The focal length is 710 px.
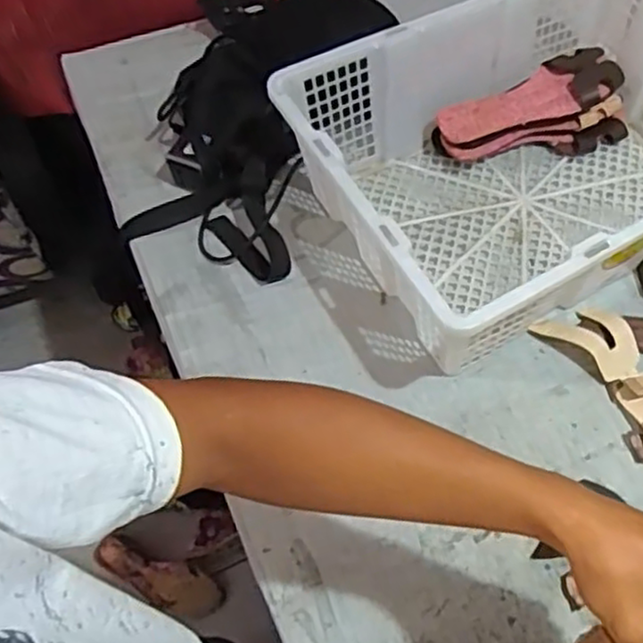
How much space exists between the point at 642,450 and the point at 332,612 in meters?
0.329

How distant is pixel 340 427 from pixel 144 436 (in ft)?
0.344

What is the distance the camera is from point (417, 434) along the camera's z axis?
0.409 metres

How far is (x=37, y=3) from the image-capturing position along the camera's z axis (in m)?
1.019

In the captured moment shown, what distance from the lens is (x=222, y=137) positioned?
2.703 feet

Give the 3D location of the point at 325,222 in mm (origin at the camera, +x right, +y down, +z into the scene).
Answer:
(10, -114, 823)

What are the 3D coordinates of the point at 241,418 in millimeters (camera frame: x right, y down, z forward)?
(-41, 54, 407)

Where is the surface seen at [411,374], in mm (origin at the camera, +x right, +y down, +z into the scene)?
(97, 54, 730)

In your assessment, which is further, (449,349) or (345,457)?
(449,349)

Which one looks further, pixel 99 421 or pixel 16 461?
pixel 99 421

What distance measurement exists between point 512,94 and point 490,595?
56.3 centimetres

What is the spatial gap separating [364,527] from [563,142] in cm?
52.7

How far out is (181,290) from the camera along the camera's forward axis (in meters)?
0.792

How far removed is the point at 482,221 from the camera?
81.0cm

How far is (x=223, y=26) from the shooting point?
37.39 inches

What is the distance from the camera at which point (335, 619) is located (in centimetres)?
61.8

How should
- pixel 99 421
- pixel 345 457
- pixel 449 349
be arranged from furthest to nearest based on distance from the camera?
pixel 449 349
pixel 345 457
pixel 99 421

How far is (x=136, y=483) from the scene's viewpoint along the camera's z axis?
36.0 centimetres

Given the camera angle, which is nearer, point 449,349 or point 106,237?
point 449,349

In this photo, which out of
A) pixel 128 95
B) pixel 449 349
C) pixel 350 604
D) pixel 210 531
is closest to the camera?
pixel 350 604

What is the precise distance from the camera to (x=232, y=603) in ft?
4.292

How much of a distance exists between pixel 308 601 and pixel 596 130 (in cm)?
63.1

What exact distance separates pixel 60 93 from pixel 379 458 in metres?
0.888
